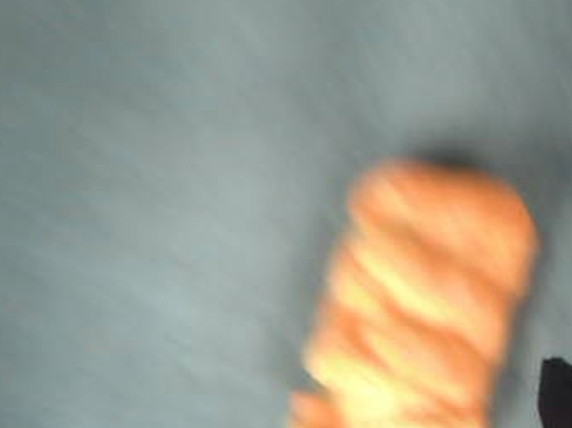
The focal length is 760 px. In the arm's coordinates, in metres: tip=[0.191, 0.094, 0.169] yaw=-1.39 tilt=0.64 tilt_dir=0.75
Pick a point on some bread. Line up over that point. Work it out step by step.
Bread: pixel (415, 337)
Where the gripper would land: (401, 356)
Gap right in the picture ≈ 0.004 m
Gap up in the picture ≈ 0.006 m
Picture right, in the arm's axes = (cos(yaw), sin(yaw)) = (cos(-1.39), sin(-1.39)) = (0.180, -0.984)
Picture up, in the arm's axes = (-sin(yaw), cos(yaw)) = (0.984, 0.180)
Move = gap right × picture right + gap up × picture up = 0.004 × (0.180, -0.984) + 0.006 × (0.984, 0.180) = (0.007, -0.003) m
Goal = tip + move = (0.191, 0.094) + (0.007, -0.003) = (0.198, 0.091) m
Distance to move = √(0.007² + (-0.003)²) = 0.008 m
Lined up before the move (within 0.02 m)? 0.008 < 0.02, so yes
